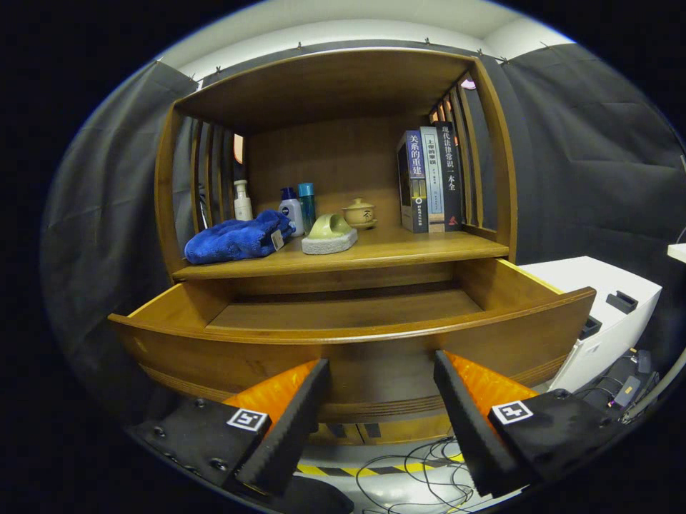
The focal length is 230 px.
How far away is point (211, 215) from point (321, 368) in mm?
488

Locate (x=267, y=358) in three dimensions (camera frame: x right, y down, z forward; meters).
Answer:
(-0.053, 0.077, 0.138)

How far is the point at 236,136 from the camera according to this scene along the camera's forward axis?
541 millimetres

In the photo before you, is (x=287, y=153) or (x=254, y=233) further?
(x=287, y=153)

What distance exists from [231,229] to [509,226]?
47.6 cm

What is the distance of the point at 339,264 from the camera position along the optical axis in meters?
0.303

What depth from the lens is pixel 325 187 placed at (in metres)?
0.633

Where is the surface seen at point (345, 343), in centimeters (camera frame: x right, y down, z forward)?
(0.0, 5.8, 12.8)

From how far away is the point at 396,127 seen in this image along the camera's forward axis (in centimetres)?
55.9

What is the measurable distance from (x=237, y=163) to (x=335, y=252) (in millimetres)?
475

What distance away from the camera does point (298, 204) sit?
0.573 meters

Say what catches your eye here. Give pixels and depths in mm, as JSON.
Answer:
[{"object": "green-and-white slipper", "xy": [330, 234], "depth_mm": 359}, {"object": "crumpled blue cloth", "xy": [236, 239], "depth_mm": 357}]

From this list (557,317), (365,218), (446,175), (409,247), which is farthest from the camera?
(365,218)

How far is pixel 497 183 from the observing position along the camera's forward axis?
0.271 meters

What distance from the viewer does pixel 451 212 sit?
43.3 cm

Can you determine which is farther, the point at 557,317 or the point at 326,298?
the point at 326,298

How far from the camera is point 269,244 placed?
0.409m

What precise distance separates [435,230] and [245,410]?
0.465 meters
